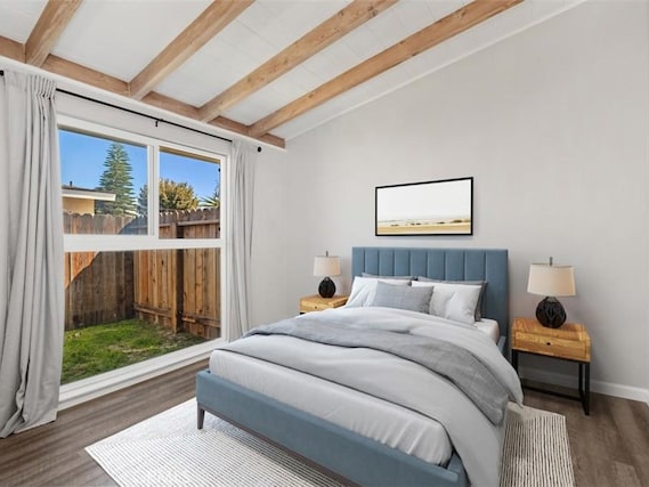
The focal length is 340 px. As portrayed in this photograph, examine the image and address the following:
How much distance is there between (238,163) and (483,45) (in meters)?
2.90

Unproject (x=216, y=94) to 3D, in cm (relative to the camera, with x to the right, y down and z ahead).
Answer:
(-110, -153, 351)

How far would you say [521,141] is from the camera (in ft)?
10.4

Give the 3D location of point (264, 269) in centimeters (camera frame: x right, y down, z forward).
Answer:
(-81, 35, 458)

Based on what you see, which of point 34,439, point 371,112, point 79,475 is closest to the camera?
point 79,475

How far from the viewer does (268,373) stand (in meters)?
2.04

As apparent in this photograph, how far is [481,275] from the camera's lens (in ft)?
10.7

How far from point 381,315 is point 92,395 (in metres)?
2.52

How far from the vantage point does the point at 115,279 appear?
3599 millimetres

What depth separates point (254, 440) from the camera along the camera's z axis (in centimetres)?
227

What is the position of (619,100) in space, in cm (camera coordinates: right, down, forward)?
(244, -117, 275)

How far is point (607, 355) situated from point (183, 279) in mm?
4296

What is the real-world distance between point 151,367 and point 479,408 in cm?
304

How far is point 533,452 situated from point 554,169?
2308 mm

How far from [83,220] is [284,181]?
252 centimetres

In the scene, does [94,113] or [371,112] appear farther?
[371,112]

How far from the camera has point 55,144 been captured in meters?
2.62

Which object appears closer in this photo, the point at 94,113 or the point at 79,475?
the point at 79,475

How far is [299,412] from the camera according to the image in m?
1.85

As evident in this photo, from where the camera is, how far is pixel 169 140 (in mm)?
3527

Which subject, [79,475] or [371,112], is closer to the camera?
[79,475]

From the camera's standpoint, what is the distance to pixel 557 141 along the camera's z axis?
3.01 meters

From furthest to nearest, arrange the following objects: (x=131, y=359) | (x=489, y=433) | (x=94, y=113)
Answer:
1. (x=131, y=359)
2. (x=94, y=113)
3. (x=489, y=433)
